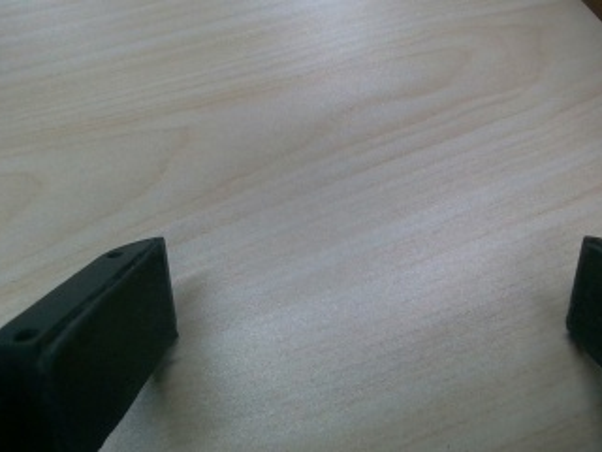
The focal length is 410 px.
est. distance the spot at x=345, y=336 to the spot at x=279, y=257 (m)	0.027
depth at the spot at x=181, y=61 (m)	0.144
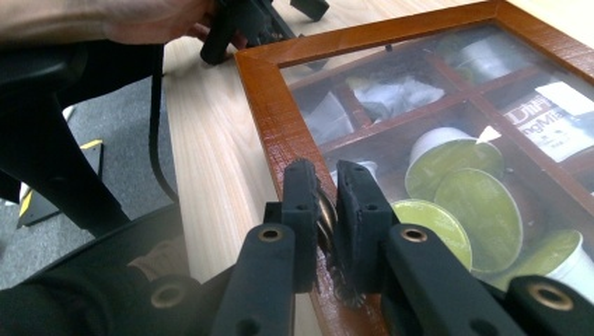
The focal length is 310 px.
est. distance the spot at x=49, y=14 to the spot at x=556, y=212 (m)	0.376
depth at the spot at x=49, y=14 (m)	0.254
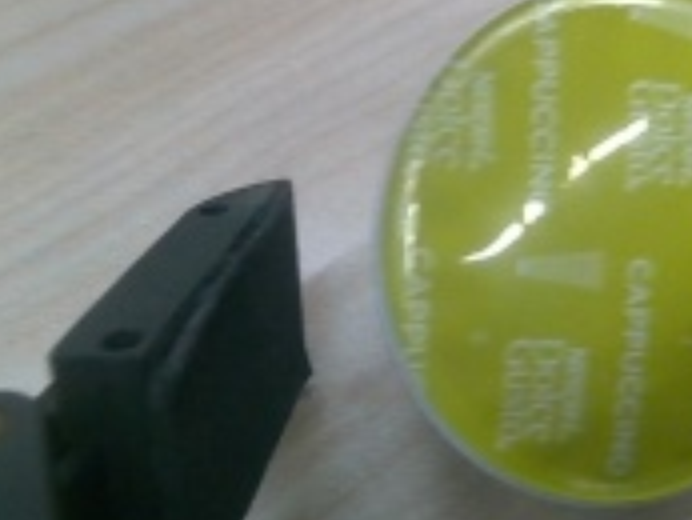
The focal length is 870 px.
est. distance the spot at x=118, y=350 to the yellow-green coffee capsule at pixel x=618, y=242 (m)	0.047
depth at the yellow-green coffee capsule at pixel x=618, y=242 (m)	0.084
